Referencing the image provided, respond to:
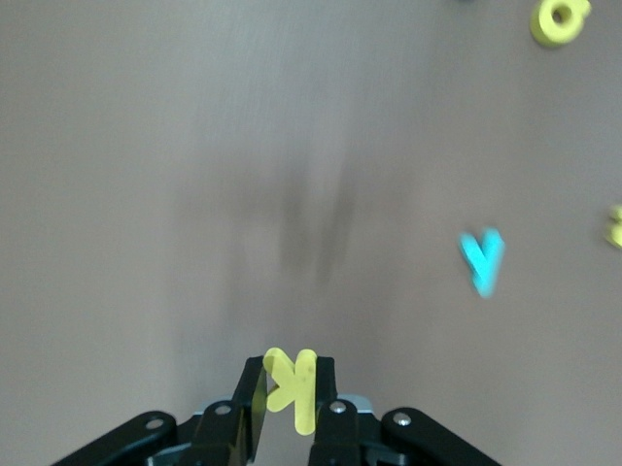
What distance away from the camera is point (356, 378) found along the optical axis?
232 mm

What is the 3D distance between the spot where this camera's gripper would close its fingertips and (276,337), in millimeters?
59

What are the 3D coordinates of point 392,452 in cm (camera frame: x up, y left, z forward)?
(-6.0, -2.2, 10.4)

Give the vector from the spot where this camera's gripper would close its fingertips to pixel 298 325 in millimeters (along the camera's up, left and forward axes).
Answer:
(10, -1, 58)

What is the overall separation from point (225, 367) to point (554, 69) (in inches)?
9.97

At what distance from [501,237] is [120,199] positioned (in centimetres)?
21.8

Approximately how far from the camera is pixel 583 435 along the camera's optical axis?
0.255 meters

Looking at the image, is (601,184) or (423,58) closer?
(423,58)

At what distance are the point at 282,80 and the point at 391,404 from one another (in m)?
0.203

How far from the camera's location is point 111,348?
0.700 feet

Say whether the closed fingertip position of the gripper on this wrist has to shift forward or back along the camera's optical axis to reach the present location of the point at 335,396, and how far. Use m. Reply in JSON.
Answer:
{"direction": "back", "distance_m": 0.035}

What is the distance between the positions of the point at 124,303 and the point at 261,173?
0.106 m

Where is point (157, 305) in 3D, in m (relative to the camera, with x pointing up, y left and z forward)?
(-0.038, 0.088, 0.211)

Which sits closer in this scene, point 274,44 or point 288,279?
point 274,44

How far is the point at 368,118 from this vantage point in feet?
0.669

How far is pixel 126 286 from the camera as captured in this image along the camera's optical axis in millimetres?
208

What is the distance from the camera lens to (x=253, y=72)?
19.4cm

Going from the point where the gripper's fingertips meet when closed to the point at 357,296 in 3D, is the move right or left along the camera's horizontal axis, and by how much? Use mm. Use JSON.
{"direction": "right", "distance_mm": 36}

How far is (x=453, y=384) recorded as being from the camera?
0.785 ft

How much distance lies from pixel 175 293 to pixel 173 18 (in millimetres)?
143

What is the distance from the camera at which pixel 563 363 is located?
0.800 feet

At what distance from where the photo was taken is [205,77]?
0.631 feet

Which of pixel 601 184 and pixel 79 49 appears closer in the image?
pixel 79 49

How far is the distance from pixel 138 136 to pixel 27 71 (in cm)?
5.9

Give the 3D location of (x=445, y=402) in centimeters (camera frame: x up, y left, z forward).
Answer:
(-10.7, -8.5, 24.1)
